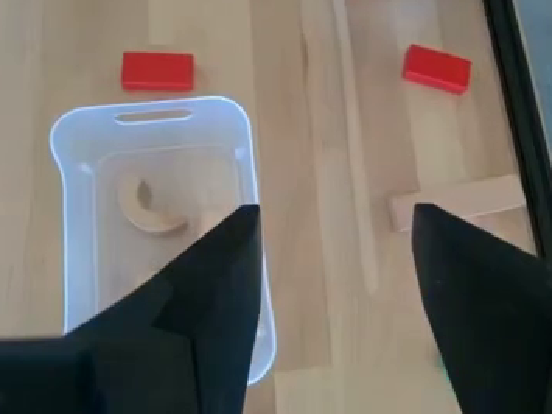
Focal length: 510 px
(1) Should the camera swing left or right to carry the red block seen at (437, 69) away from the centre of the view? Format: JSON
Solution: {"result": "left"}
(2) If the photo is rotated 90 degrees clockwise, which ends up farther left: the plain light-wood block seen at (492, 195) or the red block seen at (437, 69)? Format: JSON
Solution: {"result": "the plain light-wood block"}
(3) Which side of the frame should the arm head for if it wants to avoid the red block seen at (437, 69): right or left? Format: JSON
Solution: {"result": "left"}
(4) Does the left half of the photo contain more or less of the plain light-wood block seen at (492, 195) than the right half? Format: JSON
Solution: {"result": "less"}
